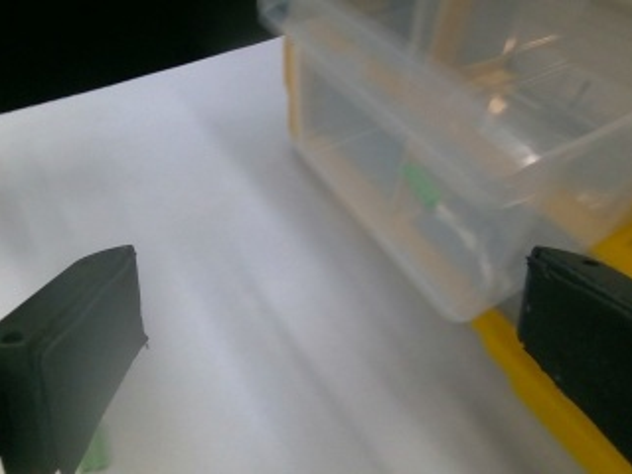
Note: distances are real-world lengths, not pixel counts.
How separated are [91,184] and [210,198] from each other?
106 mm

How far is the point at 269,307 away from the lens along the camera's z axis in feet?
0.945

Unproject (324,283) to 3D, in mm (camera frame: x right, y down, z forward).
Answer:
(6, 32, 301)

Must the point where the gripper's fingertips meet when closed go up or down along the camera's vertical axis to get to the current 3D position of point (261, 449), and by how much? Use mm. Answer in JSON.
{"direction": "down", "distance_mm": 109}

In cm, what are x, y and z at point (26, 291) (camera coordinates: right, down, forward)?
(-20.3, 3.8, 28.7)

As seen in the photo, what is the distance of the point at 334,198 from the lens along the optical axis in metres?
0.355

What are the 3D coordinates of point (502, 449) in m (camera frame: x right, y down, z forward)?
(0.100, 0.114, 0.236)

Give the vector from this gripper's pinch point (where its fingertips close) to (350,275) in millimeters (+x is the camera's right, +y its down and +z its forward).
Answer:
(22, 21, 194)

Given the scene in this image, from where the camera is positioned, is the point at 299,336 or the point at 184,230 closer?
the point at 299,336

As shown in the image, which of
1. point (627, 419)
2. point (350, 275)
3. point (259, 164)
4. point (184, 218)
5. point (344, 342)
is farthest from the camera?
point (259, 164)

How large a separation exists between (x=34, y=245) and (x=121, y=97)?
0.667 ft

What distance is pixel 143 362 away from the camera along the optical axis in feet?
0.849

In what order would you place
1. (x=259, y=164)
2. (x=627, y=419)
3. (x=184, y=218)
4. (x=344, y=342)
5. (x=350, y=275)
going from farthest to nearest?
(x=259, y=164) → (x=184, y=218) → (x=350, y=275) → (x=344, y=342) → (x=627, y=419)

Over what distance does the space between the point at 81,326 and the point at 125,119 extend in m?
0.408

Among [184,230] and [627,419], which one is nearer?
[627,419]

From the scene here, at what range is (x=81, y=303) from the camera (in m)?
0.068

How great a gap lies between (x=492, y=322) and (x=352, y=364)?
0.283 ft

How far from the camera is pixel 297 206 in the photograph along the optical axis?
0.348 m

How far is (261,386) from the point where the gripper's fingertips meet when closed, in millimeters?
166

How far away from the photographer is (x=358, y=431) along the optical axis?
239 mm

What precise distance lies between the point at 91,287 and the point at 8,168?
1.262ft

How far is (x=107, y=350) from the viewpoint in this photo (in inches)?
2.90

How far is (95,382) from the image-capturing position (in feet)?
0.230

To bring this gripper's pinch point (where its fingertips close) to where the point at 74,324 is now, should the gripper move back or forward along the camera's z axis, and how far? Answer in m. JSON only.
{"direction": "back", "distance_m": 0.049}

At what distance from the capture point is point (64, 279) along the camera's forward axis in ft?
0.244

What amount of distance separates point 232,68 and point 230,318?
327 millimetres
